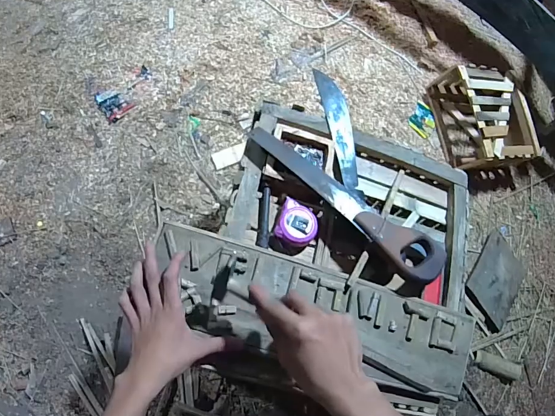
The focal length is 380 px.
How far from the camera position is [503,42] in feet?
4.134

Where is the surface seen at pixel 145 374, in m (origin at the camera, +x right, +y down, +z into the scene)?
(-0.137, 0.177, 0.352)

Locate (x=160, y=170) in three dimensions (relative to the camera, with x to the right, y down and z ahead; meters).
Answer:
(-0.296, -0.100, 0.921)

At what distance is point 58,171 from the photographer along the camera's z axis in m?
0.869

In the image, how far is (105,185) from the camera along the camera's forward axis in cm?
88.2

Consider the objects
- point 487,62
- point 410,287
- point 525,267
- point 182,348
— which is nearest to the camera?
point 182,348

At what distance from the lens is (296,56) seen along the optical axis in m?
1.120

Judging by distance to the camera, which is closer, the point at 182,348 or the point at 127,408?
the point at 127,408

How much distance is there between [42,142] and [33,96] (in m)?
0.178

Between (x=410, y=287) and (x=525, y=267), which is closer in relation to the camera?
(x=410, y=287)

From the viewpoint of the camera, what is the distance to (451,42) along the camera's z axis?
47.88 inches

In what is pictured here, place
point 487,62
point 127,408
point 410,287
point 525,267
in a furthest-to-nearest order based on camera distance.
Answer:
point 487,62 → point 525,267 → point 410,287 → point 127,408

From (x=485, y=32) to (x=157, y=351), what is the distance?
1.603 m

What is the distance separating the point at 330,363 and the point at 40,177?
882mm

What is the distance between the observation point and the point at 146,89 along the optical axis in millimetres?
977

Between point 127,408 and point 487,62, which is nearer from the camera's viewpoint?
point 127,408

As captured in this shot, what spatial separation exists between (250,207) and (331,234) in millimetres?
129

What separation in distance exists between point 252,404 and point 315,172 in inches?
22.36

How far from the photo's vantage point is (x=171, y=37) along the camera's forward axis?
3.465 feet

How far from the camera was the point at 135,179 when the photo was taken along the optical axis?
904 millimetres

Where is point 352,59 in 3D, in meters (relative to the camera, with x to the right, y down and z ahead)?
(0.263, -0.492, 1.163)

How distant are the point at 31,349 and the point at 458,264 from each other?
3.054 ft

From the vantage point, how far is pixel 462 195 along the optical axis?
610mm
